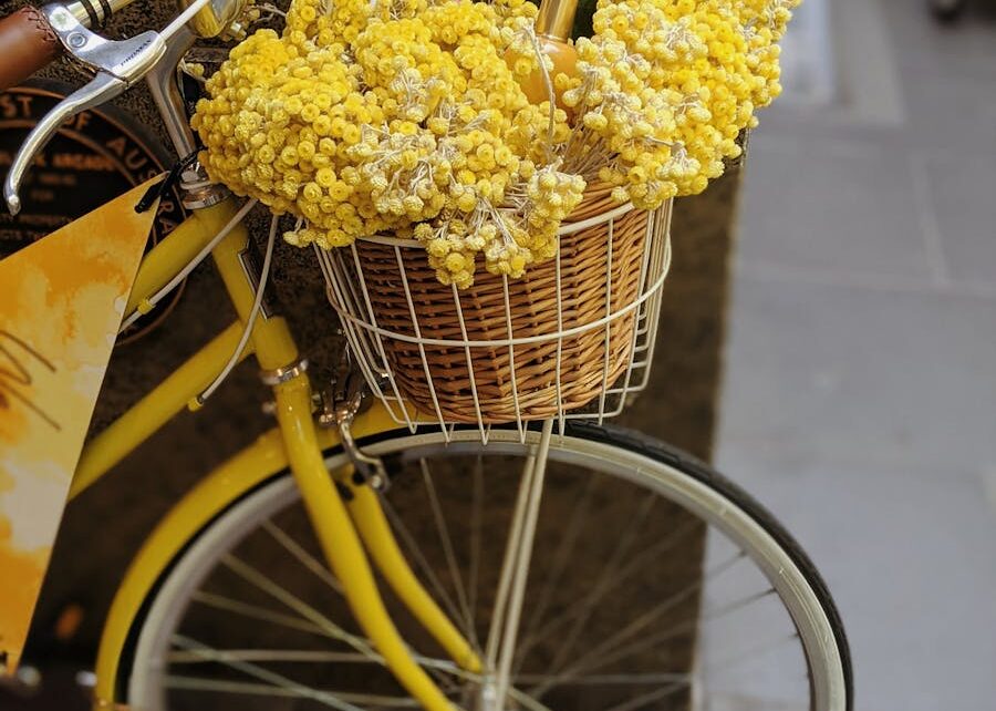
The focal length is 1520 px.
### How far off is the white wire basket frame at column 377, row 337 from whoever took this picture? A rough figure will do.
It's roughly 1.1 meters from the lens.

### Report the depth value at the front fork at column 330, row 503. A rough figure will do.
That's 1.3 meters.

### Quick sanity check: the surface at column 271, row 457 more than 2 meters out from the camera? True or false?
False

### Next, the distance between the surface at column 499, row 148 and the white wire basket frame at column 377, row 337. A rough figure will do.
Close to 0.2 meters.

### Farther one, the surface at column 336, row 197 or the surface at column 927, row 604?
It's the surface at column 927, row 604.

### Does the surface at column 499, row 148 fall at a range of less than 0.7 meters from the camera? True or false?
False

